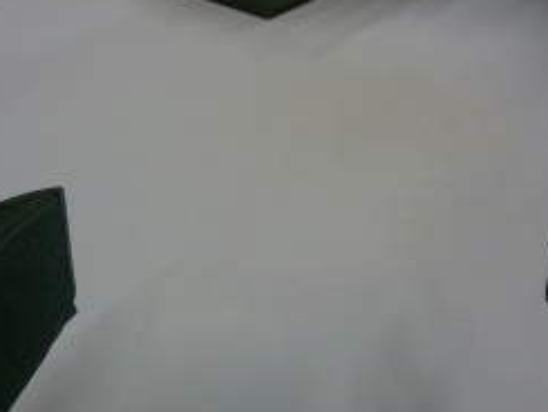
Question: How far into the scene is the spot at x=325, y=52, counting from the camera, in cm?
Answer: 34.4 centimetres

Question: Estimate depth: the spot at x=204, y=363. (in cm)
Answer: 15.7 centimetres

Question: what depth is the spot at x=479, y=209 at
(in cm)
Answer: 22.5 centimetres

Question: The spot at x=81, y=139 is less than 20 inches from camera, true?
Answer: yes

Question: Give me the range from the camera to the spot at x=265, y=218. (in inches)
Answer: 8.3 inches

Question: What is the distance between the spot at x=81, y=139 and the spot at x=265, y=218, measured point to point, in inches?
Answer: 4.2 inches

